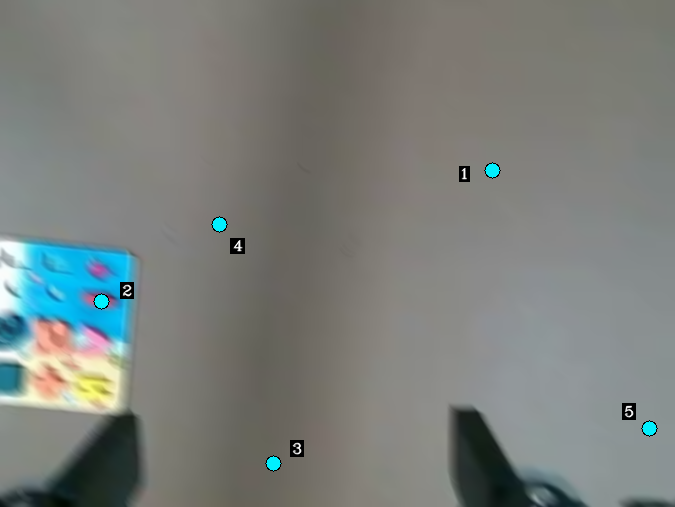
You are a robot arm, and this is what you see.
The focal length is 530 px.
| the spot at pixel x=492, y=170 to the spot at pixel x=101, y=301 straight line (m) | 0.446 |
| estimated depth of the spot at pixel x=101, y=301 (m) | 0.568 |
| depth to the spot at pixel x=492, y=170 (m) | 0.573 |
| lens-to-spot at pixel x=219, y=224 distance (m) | 0.568 |
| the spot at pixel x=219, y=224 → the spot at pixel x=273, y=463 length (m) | 0.274 |
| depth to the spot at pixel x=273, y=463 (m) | 0.600 |
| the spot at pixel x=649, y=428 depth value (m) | 0.611 |
